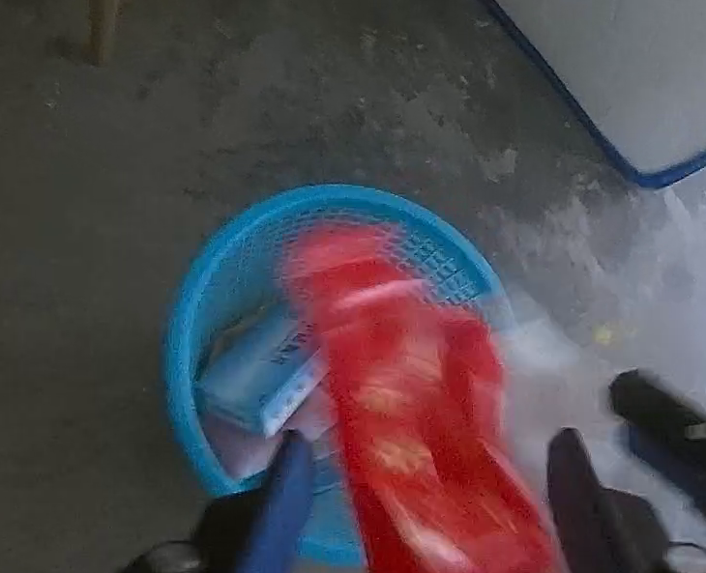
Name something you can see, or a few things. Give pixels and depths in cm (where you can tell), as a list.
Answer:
- blue basket [191,351]
- red wrapper [431,427]
- pale blue box [268,376]: 46.6 cm

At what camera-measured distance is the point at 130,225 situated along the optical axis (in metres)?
0.550

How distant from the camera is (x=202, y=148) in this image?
60.3 cm

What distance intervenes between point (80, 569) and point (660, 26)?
36.52 inches

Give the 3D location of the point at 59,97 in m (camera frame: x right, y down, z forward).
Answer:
(-0.315, -0.199, 0.555)

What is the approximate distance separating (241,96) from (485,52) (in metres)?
0.387

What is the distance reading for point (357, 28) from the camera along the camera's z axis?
734 millimetres

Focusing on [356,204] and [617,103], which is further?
[617,103]

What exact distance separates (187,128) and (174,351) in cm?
34.6

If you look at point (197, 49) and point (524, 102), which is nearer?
point (197, 49)

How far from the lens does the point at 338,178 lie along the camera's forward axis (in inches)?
25.74

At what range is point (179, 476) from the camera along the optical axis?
1.637ft

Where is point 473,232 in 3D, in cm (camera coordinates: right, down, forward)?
(14.3, -6.5, 70.2)

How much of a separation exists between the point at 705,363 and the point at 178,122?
0.823 metres

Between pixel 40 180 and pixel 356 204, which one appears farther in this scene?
pixel 40 180

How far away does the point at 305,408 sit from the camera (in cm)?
45.2

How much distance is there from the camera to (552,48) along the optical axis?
2.696 feet

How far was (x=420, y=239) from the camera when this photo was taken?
44.7cm
